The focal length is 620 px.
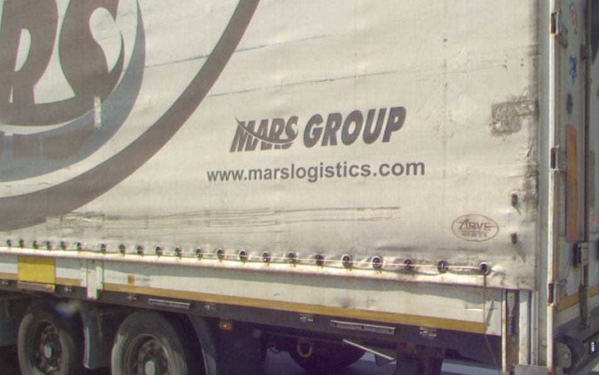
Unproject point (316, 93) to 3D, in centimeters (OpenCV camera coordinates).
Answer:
(11, -52, 362)

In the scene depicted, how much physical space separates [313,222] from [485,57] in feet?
4.29

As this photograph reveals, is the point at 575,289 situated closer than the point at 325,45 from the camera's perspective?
Yes

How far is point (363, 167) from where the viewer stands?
337cm

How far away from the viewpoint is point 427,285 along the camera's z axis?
3095 millimetres

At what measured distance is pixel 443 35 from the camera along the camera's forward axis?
3109mm

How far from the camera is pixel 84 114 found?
501 cm

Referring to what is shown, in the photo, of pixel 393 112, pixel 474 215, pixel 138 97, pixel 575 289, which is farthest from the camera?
pixel 138 97

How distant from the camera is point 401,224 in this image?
323 centimetres

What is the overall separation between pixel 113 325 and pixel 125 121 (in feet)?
4.96

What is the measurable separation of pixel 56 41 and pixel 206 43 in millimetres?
1742

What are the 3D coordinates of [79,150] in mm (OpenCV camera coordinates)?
(-1664, -270, 5055)

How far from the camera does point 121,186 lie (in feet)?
15.4

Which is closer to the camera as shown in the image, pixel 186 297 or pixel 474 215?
pixel 474 215

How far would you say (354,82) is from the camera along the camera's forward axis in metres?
3.46

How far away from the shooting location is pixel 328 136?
3493 millimetres

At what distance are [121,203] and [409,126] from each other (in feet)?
7.90

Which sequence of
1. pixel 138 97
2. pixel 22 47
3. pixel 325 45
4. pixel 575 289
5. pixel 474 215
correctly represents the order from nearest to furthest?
pixel 575 289
pixel 474 215
pixel 325 45
pixel 138 97
pixel 22 47

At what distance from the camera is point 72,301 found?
5.74m

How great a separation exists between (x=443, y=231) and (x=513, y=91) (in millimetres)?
740

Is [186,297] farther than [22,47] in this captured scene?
No

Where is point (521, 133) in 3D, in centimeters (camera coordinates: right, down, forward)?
(105, -25, 283)

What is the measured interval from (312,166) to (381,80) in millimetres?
621
